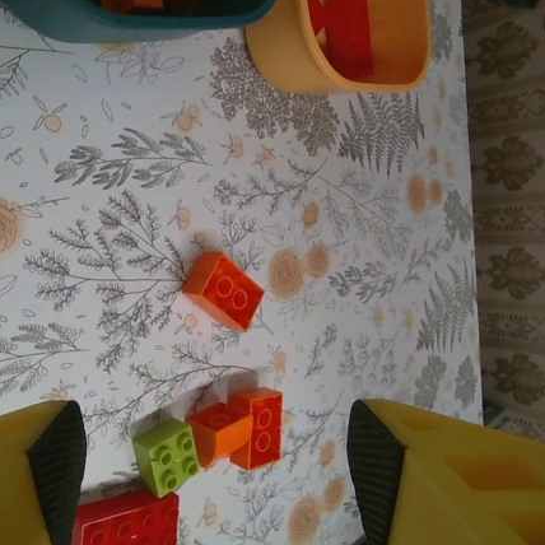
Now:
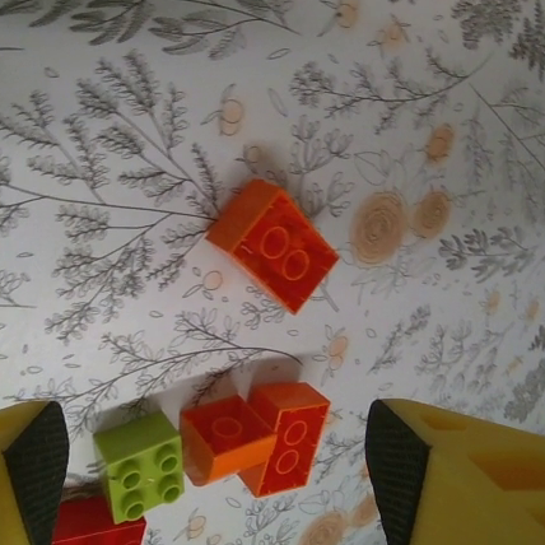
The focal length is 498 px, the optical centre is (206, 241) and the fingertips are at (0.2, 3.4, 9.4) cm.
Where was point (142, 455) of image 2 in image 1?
[170, 441]
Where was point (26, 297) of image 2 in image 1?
[83, 344]
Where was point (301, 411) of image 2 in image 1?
[265, 401]
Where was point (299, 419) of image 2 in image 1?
[265, 407]
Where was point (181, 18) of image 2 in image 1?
[148, 168]
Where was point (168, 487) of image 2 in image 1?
[189, 464]
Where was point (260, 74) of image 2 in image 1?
[195, 191]
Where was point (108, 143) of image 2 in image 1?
[119, 242]
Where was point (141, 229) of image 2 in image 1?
[143, 292]
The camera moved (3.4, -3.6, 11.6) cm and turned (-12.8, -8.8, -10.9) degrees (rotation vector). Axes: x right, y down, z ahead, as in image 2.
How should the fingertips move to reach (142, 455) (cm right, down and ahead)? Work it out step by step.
Match in image 1: (170, 441)
Lens distortion: small
Without the rotation = (170, 441) rotated by (12.8, 8.8, 10.9) degrees = (222, 318)
Disparity in y = 318 − 455 = -137 px
Pixels from centre = 318 − 241 = 77 px
Depth = (focal length × move down − pixels from centre × move ahead) ÷ disparity = (498 × (-3.6) − 77 × 11.6) ÷ (-137) = (-1792.8 − 893.2) ÷ (-137) = -2686 ÷ (-137) = 19.6 cm
Right of the camera = (x − centre x) × depth ÷ focal length = (142 − 206) × 19.6 ÷ 498 = -2.5 cm
Down from the camera = (y − centre y) × depth ÷ focal length = (455 − 241) × 19.6 ÷ 498 = 8.4 cm
From the fingertips = (right, down, depth) − fingertips = (-2.5, 8.4, 19.6) − (0.2, 3.4, 9.4) = (-2.7, 5.0, 10.2) cm
If I closed now, would that point be between the fingertips? no
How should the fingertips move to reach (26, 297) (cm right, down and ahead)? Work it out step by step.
Match in image 1: (83, 344)
Lens distortion: small
Without the rotation = (83, 344) rotated by (12.8, 8.8, 10.9) degrees = (157, 214)
Disparity in x = 157 − 26 = 131 px
Pixels from centre = 157 − 206 = -49 px
Depth = (focal length × move right − pixels from centre × move ahead) ÷ disparity = (498 × 3.4 − (-49) × 11.6) ÷ 131 = (1693.2 − (-568.4)) ÷ 131 = 2261.6 ÷ 131 = 17.3 cm
Right of the camera = (x − centre x) × depth ÷ focal length = (26 − 206) × 17.3 ÷ 498 = -6.3 cm
Down from the camera = (y − centre y) × depth ÷ focal length = (297 − 241) × 17.3 ÷ 498 = 1.9 cm
From the fingertips = (right, down, depth) − fingertips = (-6.3, 1.9, 17.3) − (0.2, 3.4, 9.4) = (-6.5, -1.5, 7.9) cm
If I closed now, would that point be between the fingertips? no
